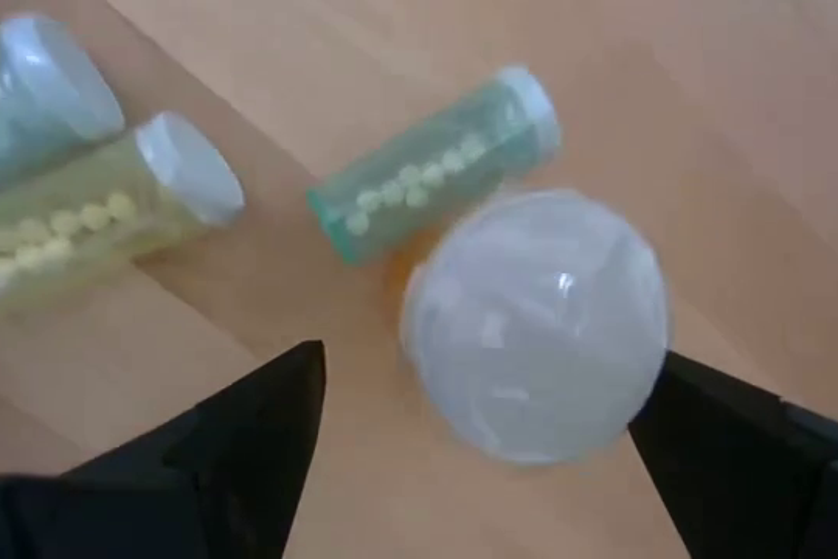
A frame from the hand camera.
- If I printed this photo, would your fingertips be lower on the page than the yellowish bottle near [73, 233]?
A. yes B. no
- A.
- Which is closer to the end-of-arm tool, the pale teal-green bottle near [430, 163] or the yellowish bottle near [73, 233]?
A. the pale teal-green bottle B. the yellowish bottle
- A.
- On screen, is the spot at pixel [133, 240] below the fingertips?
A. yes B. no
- B.
